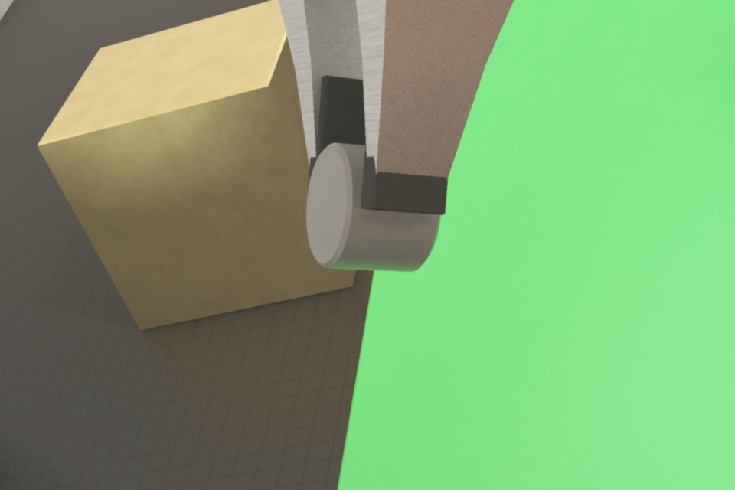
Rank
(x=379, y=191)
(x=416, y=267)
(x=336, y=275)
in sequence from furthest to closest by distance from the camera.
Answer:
(x=336, y=275)
(x=416, y=267)
(x=379, y=191)

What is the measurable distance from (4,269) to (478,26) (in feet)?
9.385

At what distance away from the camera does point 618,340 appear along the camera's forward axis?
0.602m

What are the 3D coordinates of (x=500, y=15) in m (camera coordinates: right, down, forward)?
(0.029, -0.050, 0.258)

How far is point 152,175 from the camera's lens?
227.2cm

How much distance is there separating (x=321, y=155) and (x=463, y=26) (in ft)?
0.170

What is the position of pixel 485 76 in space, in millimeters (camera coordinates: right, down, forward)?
(89, -128, 893)

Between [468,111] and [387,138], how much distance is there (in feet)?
0.065

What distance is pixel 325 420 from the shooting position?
207.2 cm

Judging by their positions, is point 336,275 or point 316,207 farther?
point 336,275

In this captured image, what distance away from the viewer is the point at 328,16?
0.977 feet

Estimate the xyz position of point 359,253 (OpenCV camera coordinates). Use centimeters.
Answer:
(-0.2, 0.2, 27.5)

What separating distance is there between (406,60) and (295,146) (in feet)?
6.455

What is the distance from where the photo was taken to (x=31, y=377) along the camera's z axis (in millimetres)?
2503

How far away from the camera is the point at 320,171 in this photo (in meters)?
0.287

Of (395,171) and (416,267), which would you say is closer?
(395,171)

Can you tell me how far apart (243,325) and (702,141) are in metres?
1.752

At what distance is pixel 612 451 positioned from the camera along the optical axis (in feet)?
1.777

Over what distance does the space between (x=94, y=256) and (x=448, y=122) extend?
268.2 cm

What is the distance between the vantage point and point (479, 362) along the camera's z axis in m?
0.623

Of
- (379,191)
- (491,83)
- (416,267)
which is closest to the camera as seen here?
(379,191)

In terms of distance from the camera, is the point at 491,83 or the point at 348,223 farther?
the point at 491,83

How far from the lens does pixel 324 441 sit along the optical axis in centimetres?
202.9
